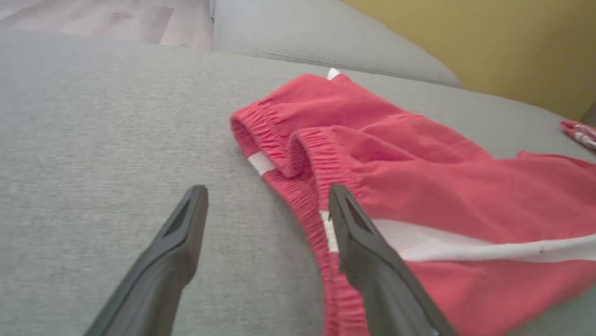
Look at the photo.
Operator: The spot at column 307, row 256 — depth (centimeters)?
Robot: Approximately 16.9cm.
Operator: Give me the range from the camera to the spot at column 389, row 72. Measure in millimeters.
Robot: Close to 687mm.
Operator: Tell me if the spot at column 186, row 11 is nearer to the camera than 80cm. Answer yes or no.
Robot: No.
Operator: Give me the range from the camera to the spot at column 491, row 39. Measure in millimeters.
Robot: 759mm from the camera.
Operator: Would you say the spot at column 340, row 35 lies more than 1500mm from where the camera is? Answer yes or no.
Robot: No.
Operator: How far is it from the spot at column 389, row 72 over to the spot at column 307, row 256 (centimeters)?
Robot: Somewhere around 60.9cm.
